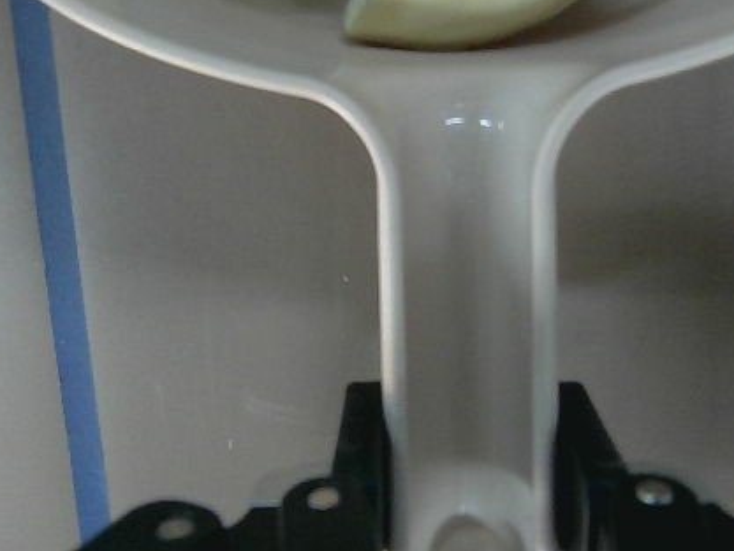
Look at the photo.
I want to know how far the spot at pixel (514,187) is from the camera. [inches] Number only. 5.6
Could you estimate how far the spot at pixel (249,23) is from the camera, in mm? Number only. 172
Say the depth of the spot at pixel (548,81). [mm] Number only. 140
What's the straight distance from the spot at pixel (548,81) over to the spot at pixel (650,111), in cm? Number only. 6.7
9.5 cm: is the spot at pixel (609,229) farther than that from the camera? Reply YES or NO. YES
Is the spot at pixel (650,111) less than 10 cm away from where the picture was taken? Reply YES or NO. NO
